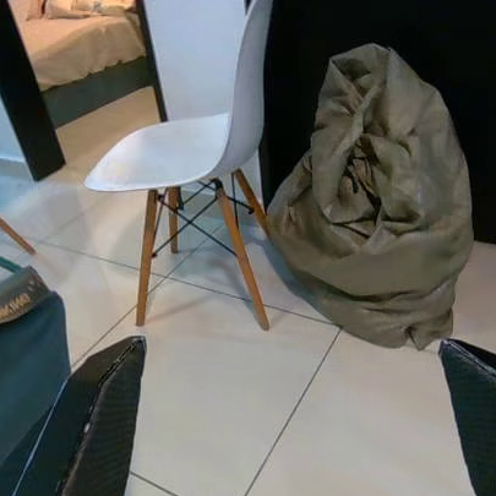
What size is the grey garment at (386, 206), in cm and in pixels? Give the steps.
True span ≈ 55.7 cm
Opposite edges: (338, 324), (435, 89)
Apparent span = sqrt((435 - 338)^2 + (324 - 89)^2) = 254 px
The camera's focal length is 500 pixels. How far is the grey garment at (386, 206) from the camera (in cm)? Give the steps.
Distance = focal length * true span / apparent span = 500 * 55.7 / 254 = 109.6 cm
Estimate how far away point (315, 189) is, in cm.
107.9
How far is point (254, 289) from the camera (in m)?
1.212
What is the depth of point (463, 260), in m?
1.077
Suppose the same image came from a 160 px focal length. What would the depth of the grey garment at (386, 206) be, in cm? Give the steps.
Distance = focal length * true span / apparent span = 160 * 55.7 / 254 = 35.1 cm
